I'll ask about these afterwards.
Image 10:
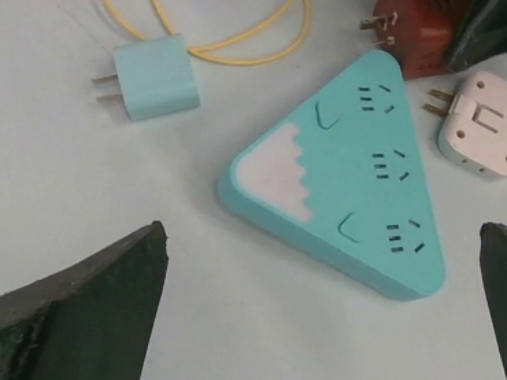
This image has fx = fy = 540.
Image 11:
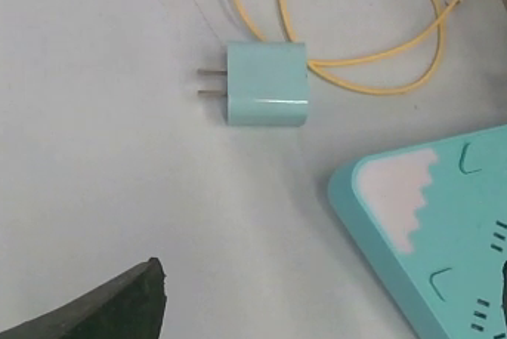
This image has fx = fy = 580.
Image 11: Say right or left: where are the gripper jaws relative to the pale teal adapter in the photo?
Left.
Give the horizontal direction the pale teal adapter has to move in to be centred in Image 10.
Left.
